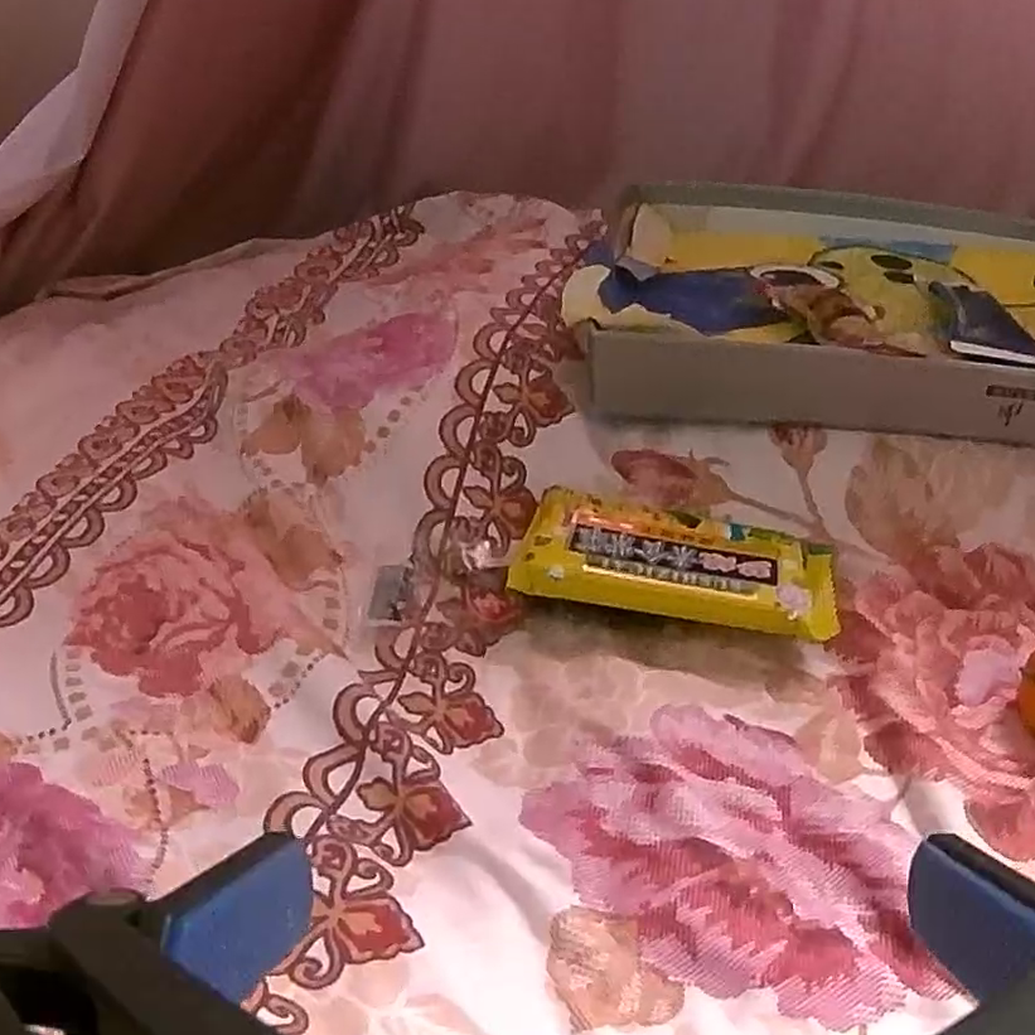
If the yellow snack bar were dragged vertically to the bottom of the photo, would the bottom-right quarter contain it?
yes

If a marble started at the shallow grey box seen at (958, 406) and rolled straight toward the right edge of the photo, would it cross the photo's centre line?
no

